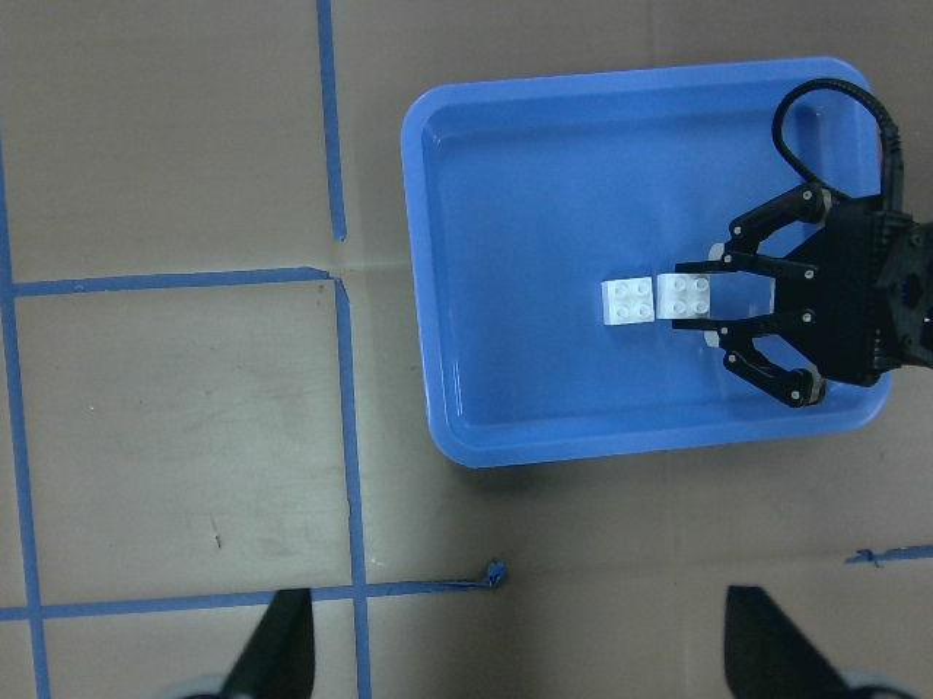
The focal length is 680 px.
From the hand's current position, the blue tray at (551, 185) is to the right.
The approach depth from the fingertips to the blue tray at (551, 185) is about 35.6 cm.
